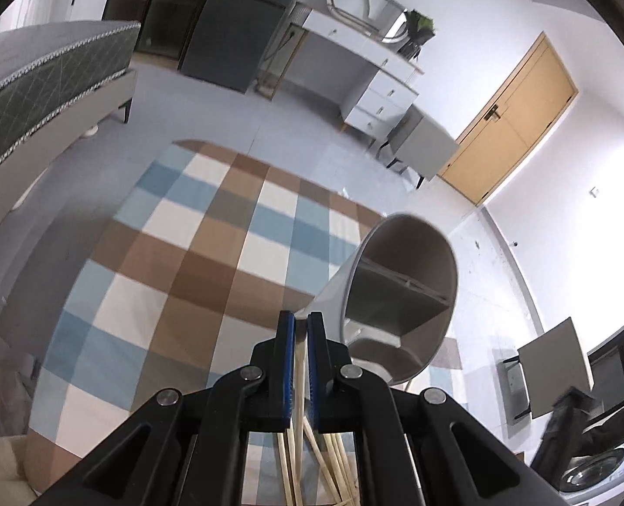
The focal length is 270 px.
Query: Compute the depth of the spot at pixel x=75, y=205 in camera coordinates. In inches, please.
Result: 21.7 in.
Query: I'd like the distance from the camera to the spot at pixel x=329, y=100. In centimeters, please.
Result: 201.2 cm.
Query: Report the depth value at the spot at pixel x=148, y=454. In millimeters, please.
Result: 42 mm.
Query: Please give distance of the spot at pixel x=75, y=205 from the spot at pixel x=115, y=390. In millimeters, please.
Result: 697 mm.
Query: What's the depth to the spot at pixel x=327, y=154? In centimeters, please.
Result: 146.1 cm.
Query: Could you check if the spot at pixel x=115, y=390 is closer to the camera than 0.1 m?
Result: No.
